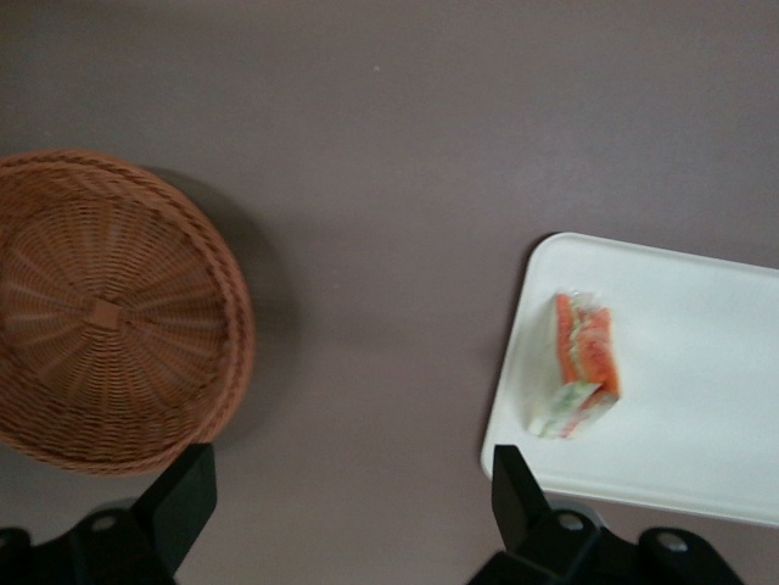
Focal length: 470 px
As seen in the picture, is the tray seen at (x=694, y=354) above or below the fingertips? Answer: above
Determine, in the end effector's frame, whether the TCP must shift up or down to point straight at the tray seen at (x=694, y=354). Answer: down
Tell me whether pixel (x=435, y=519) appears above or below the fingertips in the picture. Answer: below
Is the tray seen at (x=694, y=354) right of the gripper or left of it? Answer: right
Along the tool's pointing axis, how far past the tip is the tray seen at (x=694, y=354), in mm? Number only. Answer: 295
